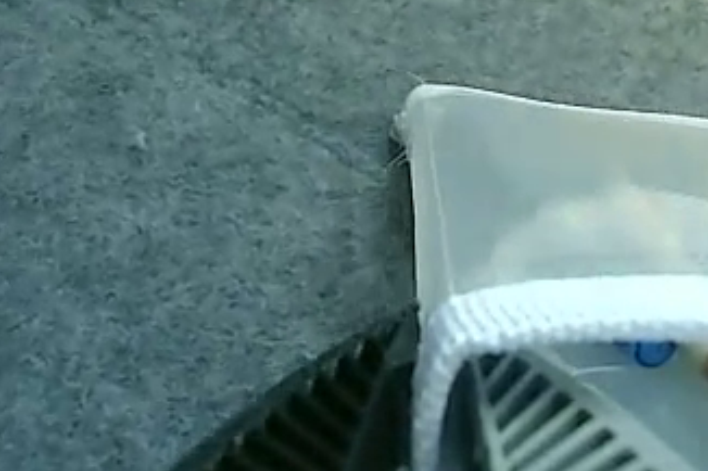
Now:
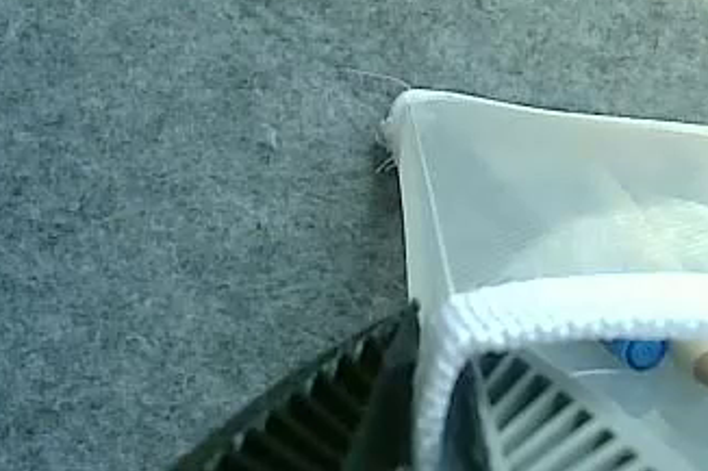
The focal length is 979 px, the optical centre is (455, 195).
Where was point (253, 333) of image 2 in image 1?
[146, 338]
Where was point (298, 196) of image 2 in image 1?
[175, 194]
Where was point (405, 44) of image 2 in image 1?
[264, 27]
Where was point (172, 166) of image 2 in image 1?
[41, 182]
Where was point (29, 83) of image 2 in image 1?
out of view
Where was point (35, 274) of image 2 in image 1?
out of view
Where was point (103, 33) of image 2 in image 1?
out of view
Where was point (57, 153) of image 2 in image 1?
out of view
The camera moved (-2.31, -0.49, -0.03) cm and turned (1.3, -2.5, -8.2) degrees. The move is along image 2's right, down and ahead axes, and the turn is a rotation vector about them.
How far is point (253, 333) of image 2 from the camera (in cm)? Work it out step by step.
Same point in image 1: (146, 338)
Lens distortion: small
Corrected for the turn = (146, 338) rotated by (-1.3, 2.5, 8.2) degrees = (173, 317)
Shift in x = 173 - 253 = -80 px
Pixels from centre = 173 - 455 = -282 px
Depth = (focal length · move right - pixels from centre · move ahead) / shift = (979 · (-2.31) - (-282) · (-0.03)) / (-80) = (-2261.49 - 8.46) / (-80) = -2269.95 / (-80) = 28.4 cm
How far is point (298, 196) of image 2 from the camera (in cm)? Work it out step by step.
Same point in image 1: (175, 194)
Lens distortion: small
Corrected for the turn = (175, 194) rotated by (-1.3, 2.5, 8.2) degrees = (222, 180)
Shift in x = 222 - 298 = -76 px
Pixels from centre = 222 - 455 = -233 px
Depth = (focal length · move right - pixels from centre · move ahead) / shift = (979 · (-2.31) - (-233) · (-0.03)) / (-76) = (-2261.49 - 6.99) / (-76) = -2268.48 / (-76) = 29.8 cm
